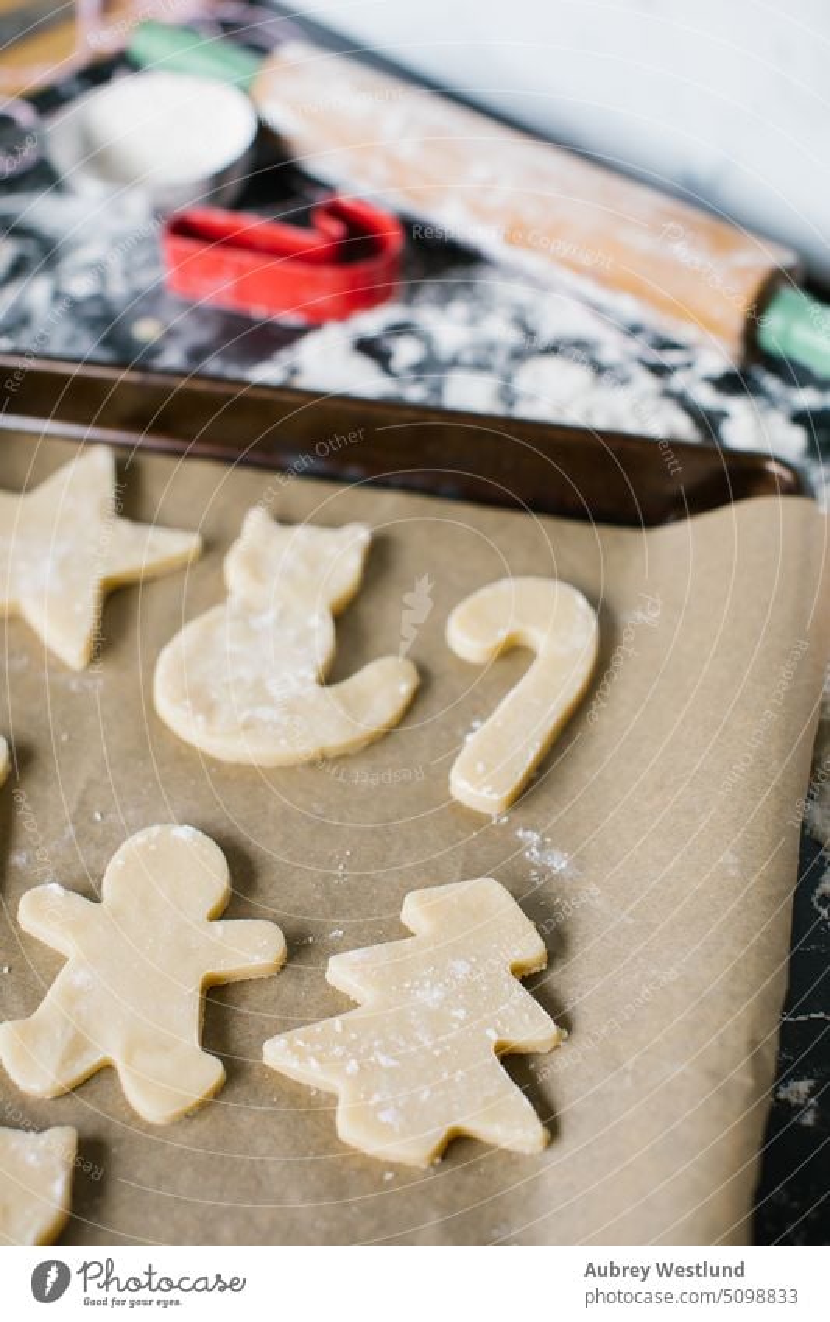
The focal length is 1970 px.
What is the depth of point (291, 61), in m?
0.74
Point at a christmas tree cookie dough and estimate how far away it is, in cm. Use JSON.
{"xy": [430, 1031], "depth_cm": 51.4}
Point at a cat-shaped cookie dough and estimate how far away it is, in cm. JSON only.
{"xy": [279, 654], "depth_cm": 59.1}
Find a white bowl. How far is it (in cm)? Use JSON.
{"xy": [156, 139], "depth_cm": 72.6}
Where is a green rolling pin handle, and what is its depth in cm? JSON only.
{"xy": [192, 53], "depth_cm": 76.2}
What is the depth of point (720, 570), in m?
0.59
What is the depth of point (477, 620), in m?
0.59
